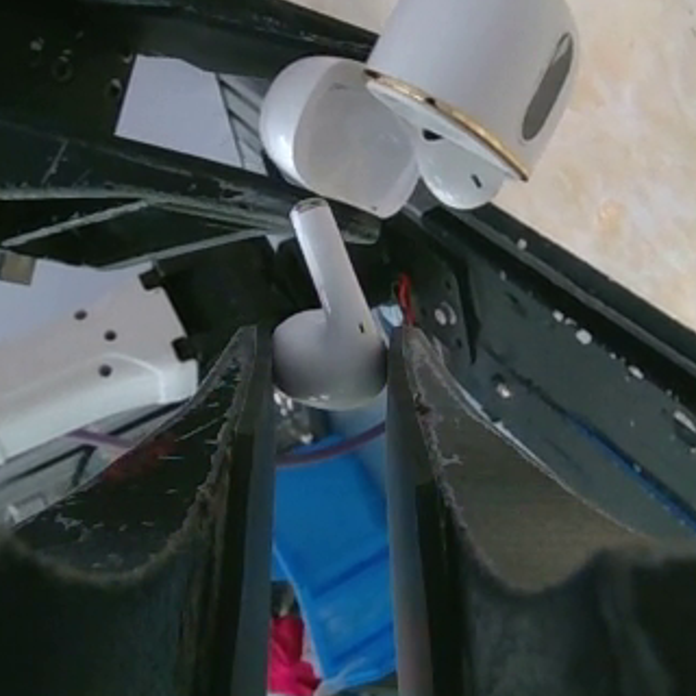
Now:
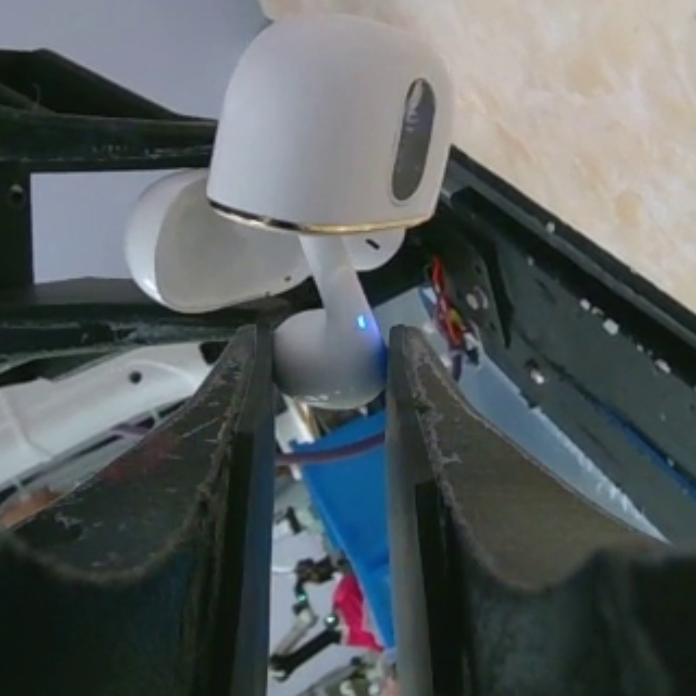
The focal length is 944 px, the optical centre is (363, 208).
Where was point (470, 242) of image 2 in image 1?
[442, 258]
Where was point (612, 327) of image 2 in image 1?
[585, 337]
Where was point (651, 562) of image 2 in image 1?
on the gripper
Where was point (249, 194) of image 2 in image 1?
moved
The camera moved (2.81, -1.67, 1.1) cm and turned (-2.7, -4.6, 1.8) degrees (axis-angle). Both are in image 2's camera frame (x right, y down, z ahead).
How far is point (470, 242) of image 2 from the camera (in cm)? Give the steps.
In image 1: (442, 258)
Lens distortion: small
Without the rotation = (442, 258) rotated by (2.7, 4.6, -1.8) degrees = (520, 210)
Parallax in x = 520 - 470 = 50 px
Pixels from centre = 520 - 363 = 157 px
Depth = (focal length × move right - pixels from centre × move ahead) / parallax = (944 × 2.81 - 157 × 1.1) / 50 = (2652.64 - 172.7) / 50 = 2479.94 / 50 = 49.6 cm
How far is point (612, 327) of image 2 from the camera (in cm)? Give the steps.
In image 1: (585, 337)
Lens distortion: small
Without the rotation = (585, 337) rotated by (2.7, 4.6, -1.8) degrees = (669, 286)
Parallax in x = 669 - 612 = 57 px
Pixels from centre = 669 - 363 = 306 px
Depth = (focal length × move right - pixels from centre × move ahead) / parallax = (944 × 2.81 - 306 × 1.1) / 57 = (2652.64 - 336.6) / 57 = 2316.04 / 57 = 40.6 cm
